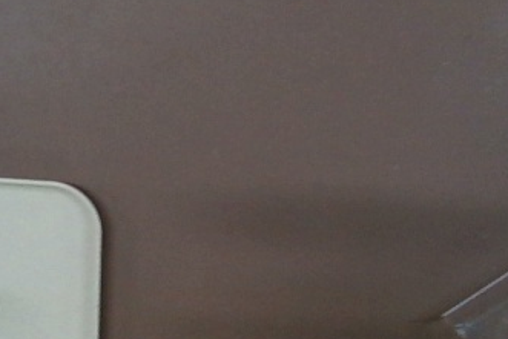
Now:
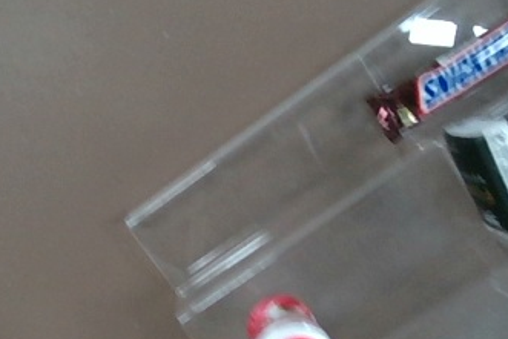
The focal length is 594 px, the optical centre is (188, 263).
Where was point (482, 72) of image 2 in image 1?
out of view
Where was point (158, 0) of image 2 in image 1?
[507, 48]
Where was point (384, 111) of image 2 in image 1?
out of view
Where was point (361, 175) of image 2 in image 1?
out of view
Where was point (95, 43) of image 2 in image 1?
[421, 104]
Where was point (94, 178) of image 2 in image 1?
[405, 270]
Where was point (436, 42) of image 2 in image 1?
out of view
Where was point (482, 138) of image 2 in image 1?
out of view
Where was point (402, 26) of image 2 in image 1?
out of view
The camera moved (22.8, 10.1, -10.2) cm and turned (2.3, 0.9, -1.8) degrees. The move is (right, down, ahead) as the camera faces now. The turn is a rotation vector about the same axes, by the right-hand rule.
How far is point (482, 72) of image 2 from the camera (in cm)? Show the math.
In image 1: out of view, so can't triangulate
Depth: about 44.3 cm
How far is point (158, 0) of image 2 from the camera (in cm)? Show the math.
In image 1: (507, 48)
Lens distortion: small
Corrected for the turn = (507, 48) rotated by (-2.3, -0.9, 1.8) degrees = (497, 86)
Shift in x = 497 - 158 = 339 px
Pixels from centre = 497 - 188 = 309 px
Depth = (focal length * move right - pixels from centre * move ahead) / shift = (594 * 22.8 - 309 * (-10.2)) / 339 = (13543.2 - (-3151.8)) / 339 = 16695 / 339 = 49.2 cm
